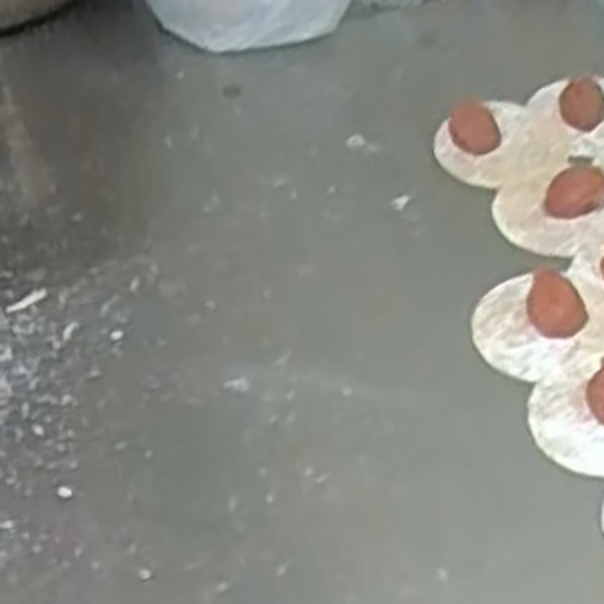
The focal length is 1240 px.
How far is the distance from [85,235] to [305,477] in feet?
0.714

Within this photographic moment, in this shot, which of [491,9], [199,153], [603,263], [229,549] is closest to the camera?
[229,549]

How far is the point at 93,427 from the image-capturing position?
2.109ft

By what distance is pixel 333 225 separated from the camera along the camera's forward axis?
75.2cm

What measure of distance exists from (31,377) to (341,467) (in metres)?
0.178

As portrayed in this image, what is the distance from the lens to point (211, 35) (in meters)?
0.832

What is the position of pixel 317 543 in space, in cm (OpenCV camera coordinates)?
(0.7, 11.4, 58.3)

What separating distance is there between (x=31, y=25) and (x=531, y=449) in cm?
48.2

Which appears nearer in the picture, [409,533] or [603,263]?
[409,533]

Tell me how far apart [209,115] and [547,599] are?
1.310ft

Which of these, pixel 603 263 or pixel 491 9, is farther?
pixel 491 9

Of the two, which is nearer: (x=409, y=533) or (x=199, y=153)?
(x=409, y=533)

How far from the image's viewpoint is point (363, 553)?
1.906 ft

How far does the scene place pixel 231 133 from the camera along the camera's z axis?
0.795m

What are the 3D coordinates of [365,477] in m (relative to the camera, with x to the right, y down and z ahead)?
(0.031, 0.087, 0.611)

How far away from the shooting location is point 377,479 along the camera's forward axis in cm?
60.9

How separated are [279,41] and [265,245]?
0.172 metres

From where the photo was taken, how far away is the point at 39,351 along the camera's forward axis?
2.235ft

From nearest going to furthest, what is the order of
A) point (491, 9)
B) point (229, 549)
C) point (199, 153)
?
point (229, 549) < point (199, 153) < point (491, 9)

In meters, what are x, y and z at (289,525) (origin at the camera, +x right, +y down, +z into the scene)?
(-0.006, 0.107, 0.593)

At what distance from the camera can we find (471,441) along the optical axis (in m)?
0.624

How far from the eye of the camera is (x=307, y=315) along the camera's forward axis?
2.283 feet

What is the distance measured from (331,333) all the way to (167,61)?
261mm
